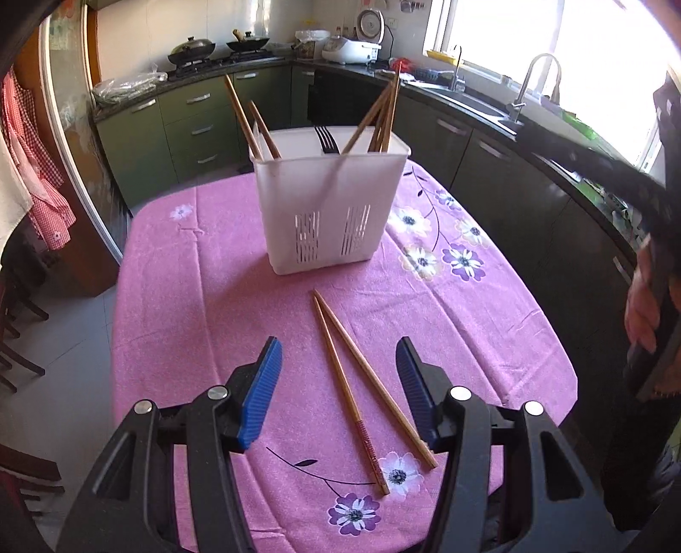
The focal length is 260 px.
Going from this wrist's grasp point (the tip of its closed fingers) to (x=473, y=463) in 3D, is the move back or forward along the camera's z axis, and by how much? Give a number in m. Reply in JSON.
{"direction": "back", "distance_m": 0.081}

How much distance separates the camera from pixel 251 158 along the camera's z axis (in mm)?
187

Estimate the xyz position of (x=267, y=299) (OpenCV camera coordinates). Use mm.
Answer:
(-82, 24, 295)

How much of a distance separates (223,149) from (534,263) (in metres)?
1.847

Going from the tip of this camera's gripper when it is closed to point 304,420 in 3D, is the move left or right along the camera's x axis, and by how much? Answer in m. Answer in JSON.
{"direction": "left", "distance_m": 0.031}

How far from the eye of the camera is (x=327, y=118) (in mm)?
1290

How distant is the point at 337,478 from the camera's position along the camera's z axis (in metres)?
0.189

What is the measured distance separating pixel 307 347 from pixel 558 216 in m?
0.848

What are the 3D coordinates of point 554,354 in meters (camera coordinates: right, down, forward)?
(0.319, 0.112, 0.275)

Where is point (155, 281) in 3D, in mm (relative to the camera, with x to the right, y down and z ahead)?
(-246, 3, 292)

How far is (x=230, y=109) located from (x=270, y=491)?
1.795 metres

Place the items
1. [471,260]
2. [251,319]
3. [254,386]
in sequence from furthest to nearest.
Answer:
[471,260] → [251,319] → [254,386]

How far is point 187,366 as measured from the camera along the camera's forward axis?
23.5 centimetres

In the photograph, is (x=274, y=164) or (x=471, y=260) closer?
(x=274, y=164)

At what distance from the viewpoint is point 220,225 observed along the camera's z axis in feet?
1.187

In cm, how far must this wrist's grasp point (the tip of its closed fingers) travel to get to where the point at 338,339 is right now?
14.7

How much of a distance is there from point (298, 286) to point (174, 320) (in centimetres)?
15.9

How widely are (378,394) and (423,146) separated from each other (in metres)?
0.996

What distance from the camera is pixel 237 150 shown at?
1.573m

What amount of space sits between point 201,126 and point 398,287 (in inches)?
64.20

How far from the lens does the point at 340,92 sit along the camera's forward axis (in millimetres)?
1102

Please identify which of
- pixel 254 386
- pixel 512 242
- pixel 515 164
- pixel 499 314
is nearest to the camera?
pixel 254 386

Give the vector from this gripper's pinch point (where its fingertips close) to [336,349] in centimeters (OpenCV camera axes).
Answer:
(-0.1, 3.9, 13.8)

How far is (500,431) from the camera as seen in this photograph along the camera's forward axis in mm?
65

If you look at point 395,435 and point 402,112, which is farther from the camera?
point 402,112

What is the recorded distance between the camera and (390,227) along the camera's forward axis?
0.388 meters
